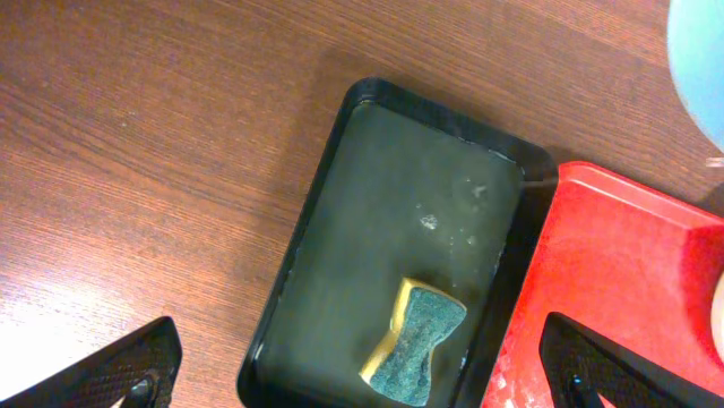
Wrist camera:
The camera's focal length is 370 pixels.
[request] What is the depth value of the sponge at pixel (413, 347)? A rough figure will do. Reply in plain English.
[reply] Along the camera's viewing axis, the sponge at pixel (413, 347) is 30cm out.
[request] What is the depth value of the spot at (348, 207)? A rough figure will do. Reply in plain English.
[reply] Along the camera's viewing axis, the spot at (348, 207) is 32cm out.
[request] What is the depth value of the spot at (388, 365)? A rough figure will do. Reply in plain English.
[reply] Along the camera's viewing axis, the spot at (388, 365) is 29cm out.
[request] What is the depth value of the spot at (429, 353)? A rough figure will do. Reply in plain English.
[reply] Along the camera's viewing axis, the spot at (429, 353) is 30cm out.
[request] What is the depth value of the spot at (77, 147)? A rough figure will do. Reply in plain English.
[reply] Along the camera's viewing axis, the spot at (77, 147) is 30cm out.
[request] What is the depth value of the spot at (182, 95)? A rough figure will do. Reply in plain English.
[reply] Along the camera's viewing axis, the spot at (182, 95) is 31cm out.
